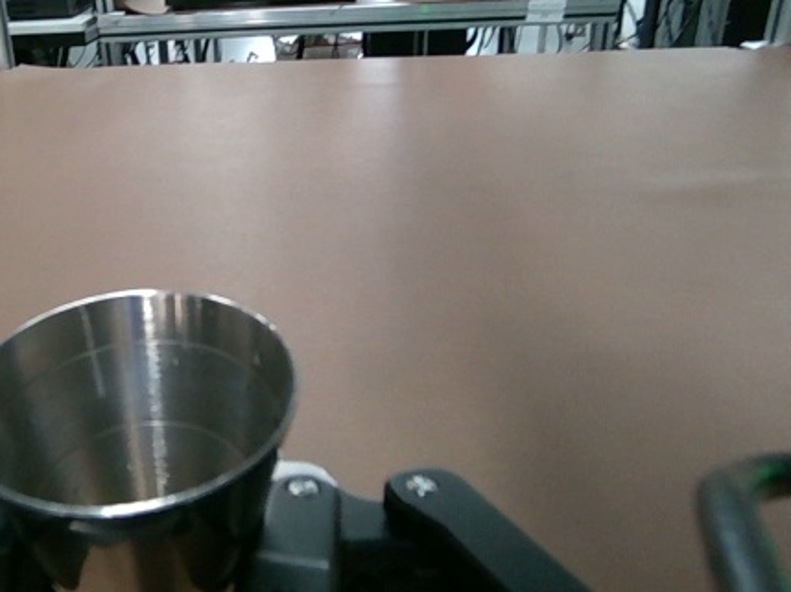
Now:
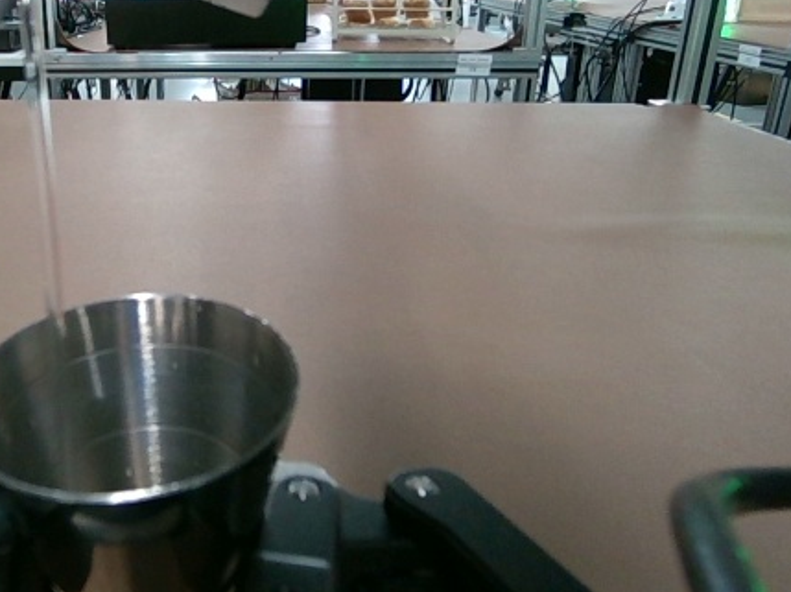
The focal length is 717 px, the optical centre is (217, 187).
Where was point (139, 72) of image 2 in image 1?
[196, 33]
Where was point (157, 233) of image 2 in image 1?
[227, 202]
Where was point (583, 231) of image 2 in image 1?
[672, 190]
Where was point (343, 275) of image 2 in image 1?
[419, 243]
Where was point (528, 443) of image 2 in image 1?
[621, 420]
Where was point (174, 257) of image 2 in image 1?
[245, 227]
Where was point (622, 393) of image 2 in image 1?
[722, 367]
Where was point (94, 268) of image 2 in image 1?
[167, 240]
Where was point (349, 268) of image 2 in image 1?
[424, 235]
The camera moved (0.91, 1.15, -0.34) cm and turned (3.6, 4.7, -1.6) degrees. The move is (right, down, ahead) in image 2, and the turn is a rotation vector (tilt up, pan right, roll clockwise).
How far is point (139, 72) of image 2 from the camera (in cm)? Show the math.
Match in image 1: (196, 33)
Lens distortion: small
Corrected for the turn = (196, 33) rotated by (-3.6, -4.7, 1.6) degrees = (141, 78)
Disparity in y = 78 − 72 = 6 px, too small to triangulate
Depth by eye ≈ 164.6 cm
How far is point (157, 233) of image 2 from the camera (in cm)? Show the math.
Match in image 1: (227, 202)
Lens distortion: small
Corrected for the turn = (227, 202) rotated by (-3.6, -4.7, 1.6) degrees = (167, 247)
Disparity in y = 247 − 233 = 14 px
Pixels from centre = 247 − 187 = 60 px
Depth = (focal length × move down − pixels from centre × move ahead) / disparity = (717 × 1.15 − 60 × (-0.34)) / 14 = (824.55 − (-20.4)) / 14 = 844.95 / 14 = 60.4 cm
